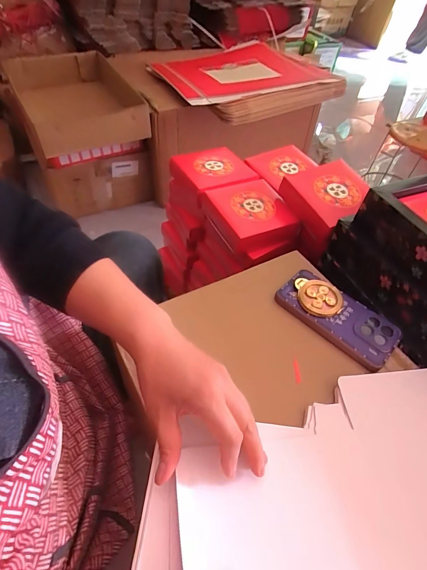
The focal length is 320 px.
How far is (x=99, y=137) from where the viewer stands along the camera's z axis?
98.1 cm

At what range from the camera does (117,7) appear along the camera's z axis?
1.189 metres

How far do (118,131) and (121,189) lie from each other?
9.12 inches

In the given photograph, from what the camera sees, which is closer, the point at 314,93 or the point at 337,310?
the point at 337,310

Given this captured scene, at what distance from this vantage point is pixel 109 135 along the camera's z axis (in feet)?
3.158

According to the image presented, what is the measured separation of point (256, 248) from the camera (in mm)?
538

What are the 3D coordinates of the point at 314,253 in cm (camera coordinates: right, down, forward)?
(17.4, -5.5, 54.9)

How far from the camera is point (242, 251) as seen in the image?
53.6cm

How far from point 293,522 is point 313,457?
0.185 feet

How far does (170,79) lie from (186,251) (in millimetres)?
827

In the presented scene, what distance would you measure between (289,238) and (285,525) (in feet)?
1.367

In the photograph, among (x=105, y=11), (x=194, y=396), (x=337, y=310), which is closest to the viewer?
(x=194, y=396)

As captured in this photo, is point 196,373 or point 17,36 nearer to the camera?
point 196,373

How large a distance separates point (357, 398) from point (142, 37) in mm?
1521

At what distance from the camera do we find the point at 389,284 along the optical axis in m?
0.431

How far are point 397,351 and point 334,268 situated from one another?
0.162m

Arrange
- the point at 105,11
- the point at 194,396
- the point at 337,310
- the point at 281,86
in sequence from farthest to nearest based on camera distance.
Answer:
the point at 105,11
the point at 281,86
the point at 337,310
the point at 194,396

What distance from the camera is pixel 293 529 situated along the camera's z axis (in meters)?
0.271

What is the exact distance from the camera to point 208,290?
429 mm

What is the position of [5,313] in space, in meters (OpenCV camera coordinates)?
(-0.121, 0.017, 0.185)

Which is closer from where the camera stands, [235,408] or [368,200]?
[235,408]

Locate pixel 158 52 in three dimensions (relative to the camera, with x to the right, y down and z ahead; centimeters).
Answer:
(-23.3, -98.8, 135.4)

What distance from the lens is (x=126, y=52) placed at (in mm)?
1241
